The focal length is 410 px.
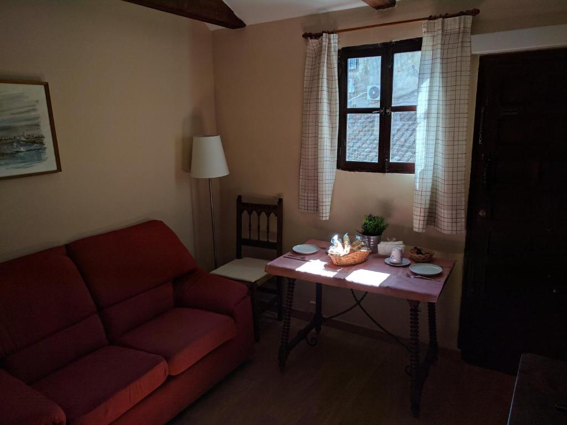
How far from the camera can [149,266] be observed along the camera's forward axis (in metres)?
2.85

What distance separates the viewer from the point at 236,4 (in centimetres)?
321

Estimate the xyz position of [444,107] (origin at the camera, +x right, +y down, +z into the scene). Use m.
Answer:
(1.04, -0.67, 2.66)

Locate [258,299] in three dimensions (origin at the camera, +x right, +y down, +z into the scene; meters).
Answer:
(-0.23, 0.80, 3.81)

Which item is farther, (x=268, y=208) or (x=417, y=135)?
(x=268, y=208)

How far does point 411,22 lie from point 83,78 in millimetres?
2205

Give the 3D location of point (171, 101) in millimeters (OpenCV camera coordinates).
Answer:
(-909, -900, 3357)

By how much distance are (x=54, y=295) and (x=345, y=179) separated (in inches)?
83.2

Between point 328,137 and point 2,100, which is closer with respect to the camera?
point 2,100

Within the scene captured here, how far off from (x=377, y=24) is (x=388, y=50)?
0.20m

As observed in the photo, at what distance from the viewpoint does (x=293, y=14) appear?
3.19 m

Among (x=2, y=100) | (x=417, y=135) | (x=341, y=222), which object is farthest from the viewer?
(x=341, y=222)

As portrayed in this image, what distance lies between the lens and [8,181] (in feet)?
7.93

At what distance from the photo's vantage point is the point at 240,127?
3.70 meters

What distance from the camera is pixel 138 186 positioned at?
3172 millimetres

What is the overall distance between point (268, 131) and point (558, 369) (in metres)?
2.67

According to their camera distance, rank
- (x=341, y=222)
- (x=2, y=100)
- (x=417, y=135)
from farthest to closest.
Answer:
(x=341, y=222) > (x=417, y=135) > (x=2, y=100)

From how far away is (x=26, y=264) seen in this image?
2.32 meters

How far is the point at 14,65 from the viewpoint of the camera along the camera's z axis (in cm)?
239

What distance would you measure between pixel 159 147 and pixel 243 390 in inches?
75.9

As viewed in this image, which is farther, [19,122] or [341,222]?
[341,222]

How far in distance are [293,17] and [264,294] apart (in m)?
2.36

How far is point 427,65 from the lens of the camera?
105 inches
